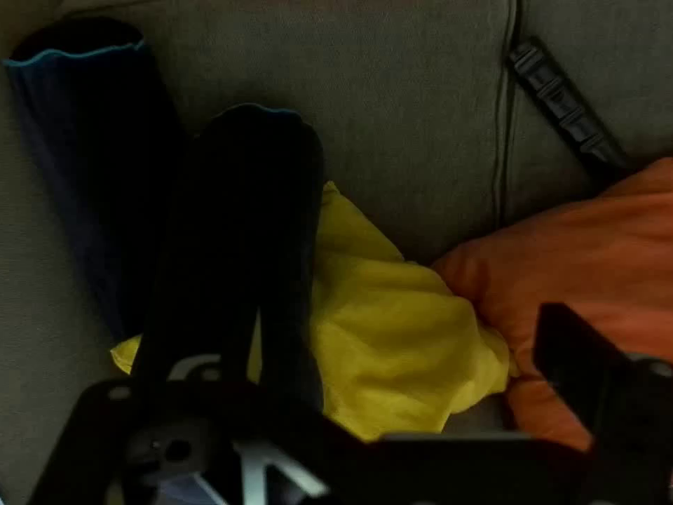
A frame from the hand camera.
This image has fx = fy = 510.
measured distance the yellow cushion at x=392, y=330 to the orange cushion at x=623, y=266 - 28.4 centimeters.
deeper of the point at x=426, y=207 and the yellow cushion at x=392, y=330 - The point at x=426, y=207.
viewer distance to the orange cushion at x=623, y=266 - 62.4 centimeters.
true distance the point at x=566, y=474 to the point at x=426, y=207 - 66.3 centimeters.
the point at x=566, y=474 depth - 8.8 centimeters.
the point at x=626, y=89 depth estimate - 68.3 centimeters.
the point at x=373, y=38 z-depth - 63.6 centimeters.
